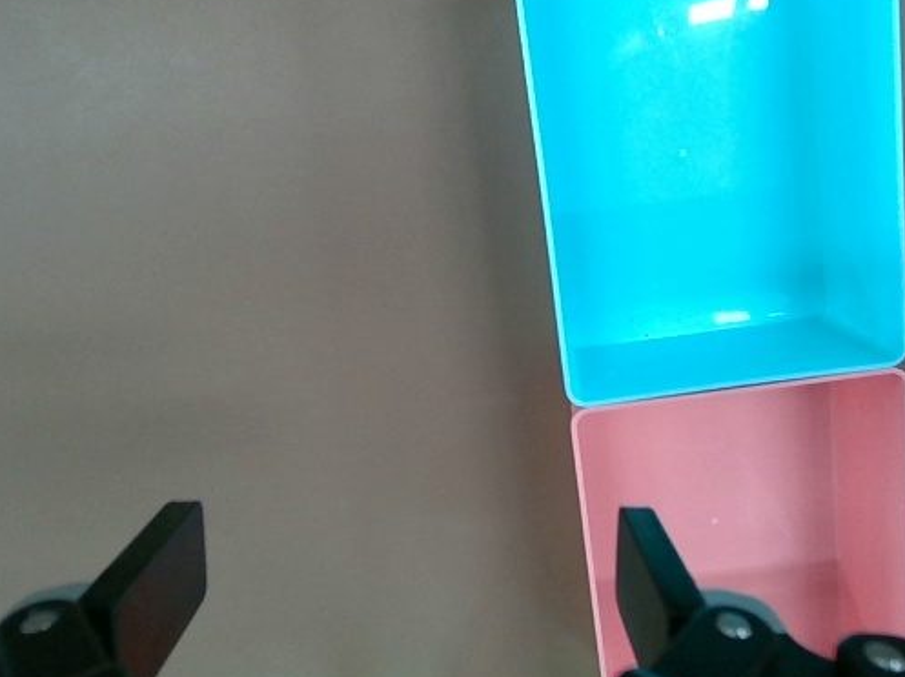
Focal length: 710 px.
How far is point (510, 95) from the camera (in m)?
0.54
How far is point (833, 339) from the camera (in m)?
0.52
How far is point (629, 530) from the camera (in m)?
0.14
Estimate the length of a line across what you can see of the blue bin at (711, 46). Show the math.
Actual size ≈ 24.5 cm
Edge pixels: (539, 166), (900, 120)
Size in pixels = √((900 − 539)² + (166 − 120)²) = 364 px
